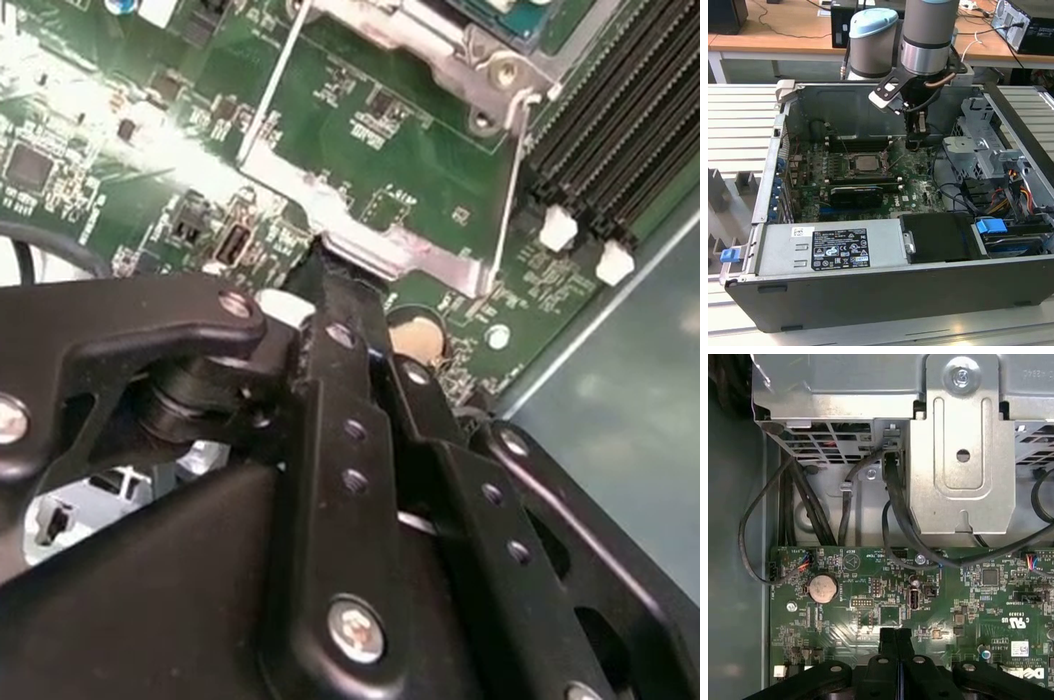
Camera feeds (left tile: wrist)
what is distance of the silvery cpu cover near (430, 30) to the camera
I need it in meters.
0.169
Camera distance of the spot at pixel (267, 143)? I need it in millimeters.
187
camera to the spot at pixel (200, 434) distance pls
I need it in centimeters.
11.1
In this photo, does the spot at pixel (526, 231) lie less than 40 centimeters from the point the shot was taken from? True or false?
True
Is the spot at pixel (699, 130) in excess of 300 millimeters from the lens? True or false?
False
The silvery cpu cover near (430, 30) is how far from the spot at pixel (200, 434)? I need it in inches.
4.6
